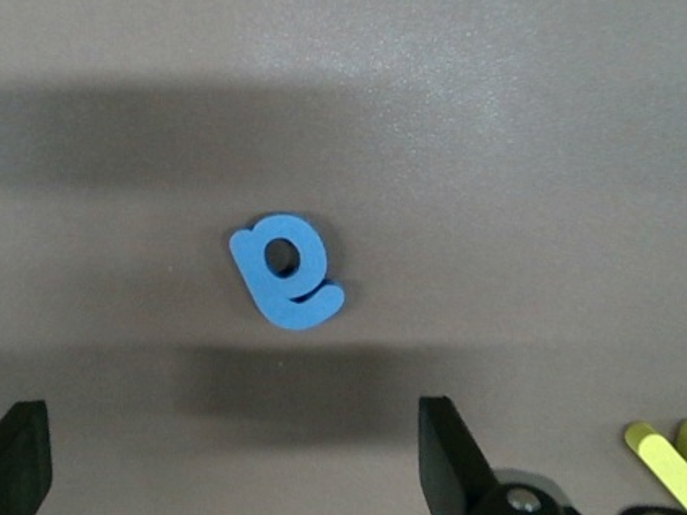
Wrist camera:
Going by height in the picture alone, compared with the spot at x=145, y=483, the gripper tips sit higher.
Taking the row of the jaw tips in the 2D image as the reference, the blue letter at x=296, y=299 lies above it.
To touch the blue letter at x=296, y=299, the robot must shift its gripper 17 millimeters right, 25 millimeters up and 15 millimeters forward.
